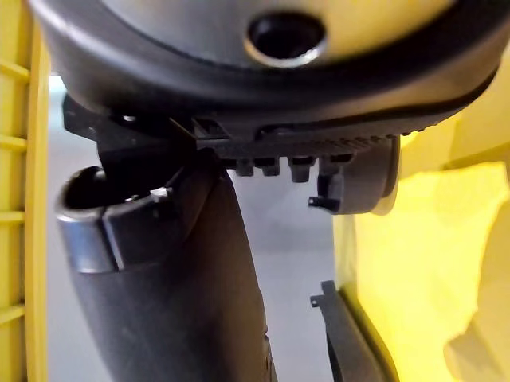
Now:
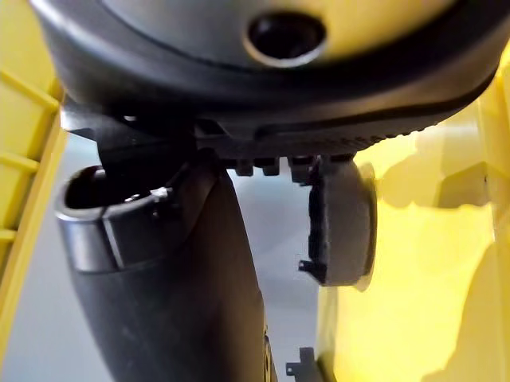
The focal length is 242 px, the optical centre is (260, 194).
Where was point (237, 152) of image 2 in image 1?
on the gripper
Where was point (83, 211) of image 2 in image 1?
on the gripper
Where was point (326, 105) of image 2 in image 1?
on the gripper
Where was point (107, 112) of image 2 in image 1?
on the gripper
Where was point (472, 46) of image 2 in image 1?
on the gripper
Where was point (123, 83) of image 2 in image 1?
on the gripper
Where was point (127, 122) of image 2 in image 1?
on the gripper
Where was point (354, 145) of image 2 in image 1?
on the gripper
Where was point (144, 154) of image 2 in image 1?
on the gripper
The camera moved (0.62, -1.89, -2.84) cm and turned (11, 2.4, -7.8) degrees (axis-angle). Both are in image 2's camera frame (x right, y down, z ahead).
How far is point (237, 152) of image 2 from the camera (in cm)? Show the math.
Same point in image 1: it moves with the camera, so can't triangulate
Depth ~ 8.1 cm
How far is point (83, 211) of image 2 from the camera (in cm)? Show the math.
Same point in image 1: it moves with the camera, so can't triangulate
Depth ~ 5.0 cm
